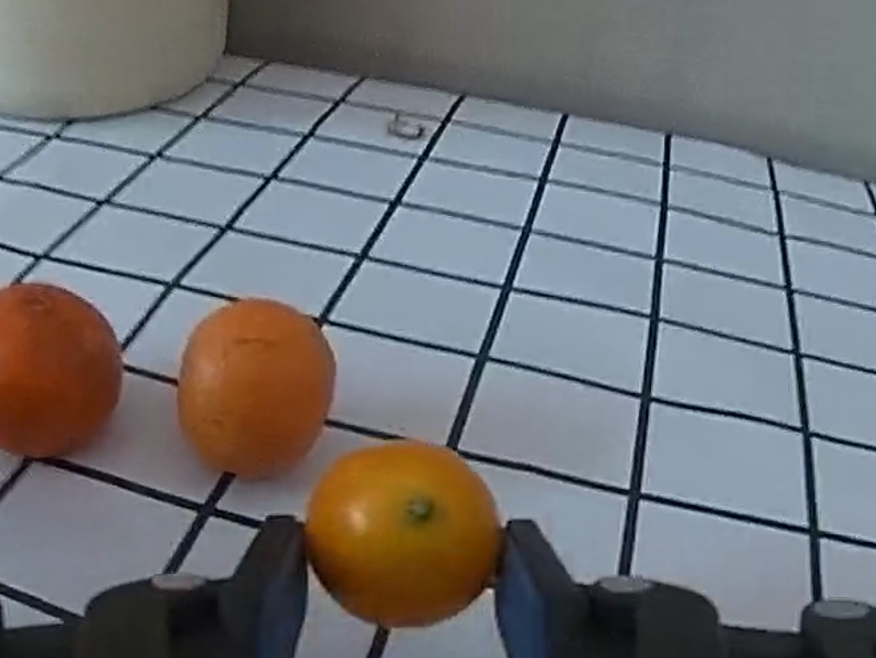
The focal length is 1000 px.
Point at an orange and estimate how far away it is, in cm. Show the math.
Location: (400, 522)
Edge pixels: (402, 441), (402, 626)
Span in the image = 626 − 441 = 185 px
Real span ≈ 2.7 cm
Distance from the camera = focal length × real span ÷ span in the image = 1000 × 2.7 ÷ 185 = 14.6 cm
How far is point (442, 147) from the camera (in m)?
0.394
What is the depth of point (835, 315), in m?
0.315
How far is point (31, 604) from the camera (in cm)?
19.1
